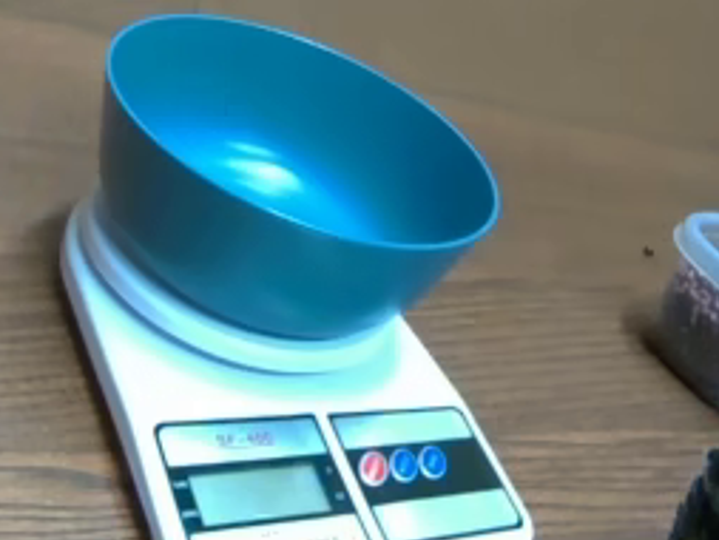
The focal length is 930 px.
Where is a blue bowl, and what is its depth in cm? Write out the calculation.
Position in the image: (257, 231)
Edges: (106, 99), (447, 269)
Size in the image = sqrt((447 - 106)**2 + (269 - 99)**2) = 381 px
Actual size ~ 13.5 cm
Distance = focal length * actual size / size in the image = 930 * 13.5 / 381 = 33.0 cm
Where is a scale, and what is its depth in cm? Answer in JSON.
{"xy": [319, 478], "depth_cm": 32.6}
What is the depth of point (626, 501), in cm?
41.0
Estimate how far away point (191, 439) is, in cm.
31.6
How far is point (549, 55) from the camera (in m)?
0.822
